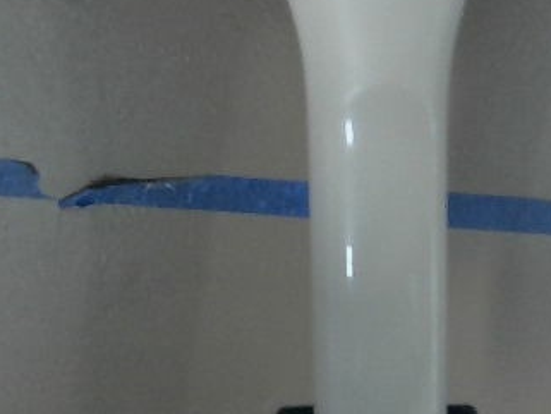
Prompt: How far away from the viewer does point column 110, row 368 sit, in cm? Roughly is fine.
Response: Roughly 22 centimeters.

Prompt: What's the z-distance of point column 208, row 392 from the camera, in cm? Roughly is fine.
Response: Roughly 22 centimeters from the viewpoint.

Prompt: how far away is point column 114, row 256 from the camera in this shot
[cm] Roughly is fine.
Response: Approximately 20 centimeters.

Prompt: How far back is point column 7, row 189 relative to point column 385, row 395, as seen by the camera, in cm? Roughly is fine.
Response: 6 centimeters more distance.

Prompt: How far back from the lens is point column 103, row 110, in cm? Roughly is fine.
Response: The camera is 19 centimeters from point column 103, row 110.

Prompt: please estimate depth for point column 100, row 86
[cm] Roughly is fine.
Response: I'd estimate 18 centimeters.

